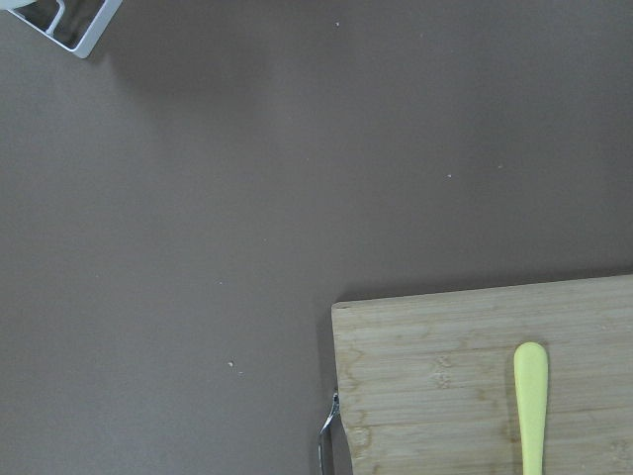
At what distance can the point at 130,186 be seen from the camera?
338mm

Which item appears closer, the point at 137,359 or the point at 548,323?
the point at 548,323

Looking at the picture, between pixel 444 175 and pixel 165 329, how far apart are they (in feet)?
0.758

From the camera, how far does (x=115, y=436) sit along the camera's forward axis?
344 mm

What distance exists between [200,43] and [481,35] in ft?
0.655

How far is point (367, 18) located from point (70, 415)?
0.364 m

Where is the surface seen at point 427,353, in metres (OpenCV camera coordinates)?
(0.075, 0.077, 0.312)

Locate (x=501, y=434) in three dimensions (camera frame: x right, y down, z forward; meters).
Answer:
(0.124, 0.131, 0.309)

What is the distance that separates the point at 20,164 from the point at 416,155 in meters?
0.293

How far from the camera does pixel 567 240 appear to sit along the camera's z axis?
322mm

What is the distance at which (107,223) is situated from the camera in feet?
1.115

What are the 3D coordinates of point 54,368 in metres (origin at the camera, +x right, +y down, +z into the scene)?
(-0.197, 0.097, 0.345)

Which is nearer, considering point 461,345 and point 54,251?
point 461,345

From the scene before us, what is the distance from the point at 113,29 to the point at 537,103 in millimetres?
309

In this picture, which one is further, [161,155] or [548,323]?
[161,155]

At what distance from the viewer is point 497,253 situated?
324 millimetres

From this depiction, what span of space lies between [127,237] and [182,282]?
0.053m

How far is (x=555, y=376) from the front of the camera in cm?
30.7

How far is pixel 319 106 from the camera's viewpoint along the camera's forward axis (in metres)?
0.329

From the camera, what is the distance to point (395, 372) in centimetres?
31.4

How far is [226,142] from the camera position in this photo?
0.333 m
